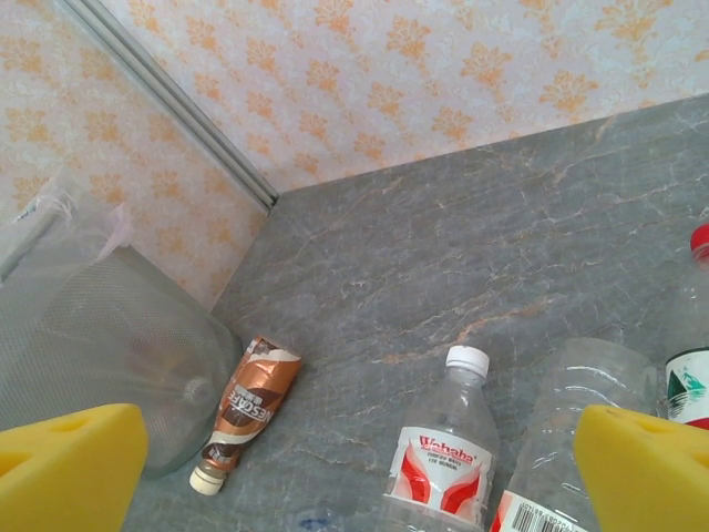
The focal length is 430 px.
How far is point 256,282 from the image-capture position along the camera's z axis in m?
0.672

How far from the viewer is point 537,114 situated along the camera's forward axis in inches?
20.06

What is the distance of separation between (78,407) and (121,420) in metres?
0.380

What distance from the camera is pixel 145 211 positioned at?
0.706 meters

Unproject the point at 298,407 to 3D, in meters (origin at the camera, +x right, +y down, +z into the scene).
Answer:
(-0.064, 0.154, 0.458)

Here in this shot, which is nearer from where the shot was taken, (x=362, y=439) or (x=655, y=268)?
(x=655, y=268)

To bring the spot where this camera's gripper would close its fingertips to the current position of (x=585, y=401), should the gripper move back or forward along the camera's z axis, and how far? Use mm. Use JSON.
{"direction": "forward", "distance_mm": 157}

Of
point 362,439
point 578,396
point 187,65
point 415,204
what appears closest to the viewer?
point 578,396

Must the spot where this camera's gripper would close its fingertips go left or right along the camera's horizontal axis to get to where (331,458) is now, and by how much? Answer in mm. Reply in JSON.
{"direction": "left", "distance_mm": 25}

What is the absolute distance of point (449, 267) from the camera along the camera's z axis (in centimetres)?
46.2

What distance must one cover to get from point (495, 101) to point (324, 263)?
0.982 feet

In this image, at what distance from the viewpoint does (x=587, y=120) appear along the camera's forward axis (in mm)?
489

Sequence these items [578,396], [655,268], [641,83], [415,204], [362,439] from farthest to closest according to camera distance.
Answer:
[415,204] → [641,83] → [362,439] → [655,268] → [578,396]

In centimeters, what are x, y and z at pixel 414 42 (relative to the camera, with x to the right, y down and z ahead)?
(6.5, -25.5, 49.9)

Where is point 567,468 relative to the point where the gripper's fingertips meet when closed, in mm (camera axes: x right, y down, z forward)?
(113, 77, 140)

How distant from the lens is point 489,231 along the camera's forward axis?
46.3 centimetres

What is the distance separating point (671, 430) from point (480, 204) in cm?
43.7

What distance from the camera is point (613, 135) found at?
1.465 ft

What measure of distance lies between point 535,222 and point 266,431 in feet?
1.167

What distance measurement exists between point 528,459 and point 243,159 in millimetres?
714

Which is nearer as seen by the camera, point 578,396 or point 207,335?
point 578,396

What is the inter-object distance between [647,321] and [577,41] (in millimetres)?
288

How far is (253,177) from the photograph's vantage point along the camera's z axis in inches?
32.76

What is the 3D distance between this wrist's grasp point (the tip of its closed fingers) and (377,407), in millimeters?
326

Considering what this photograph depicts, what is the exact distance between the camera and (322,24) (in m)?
0.528

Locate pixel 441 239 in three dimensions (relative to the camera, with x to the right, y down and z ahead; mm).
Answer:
(94, -26, 496)

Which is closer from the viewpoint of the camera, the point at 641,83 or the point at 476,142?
the point at 641,83
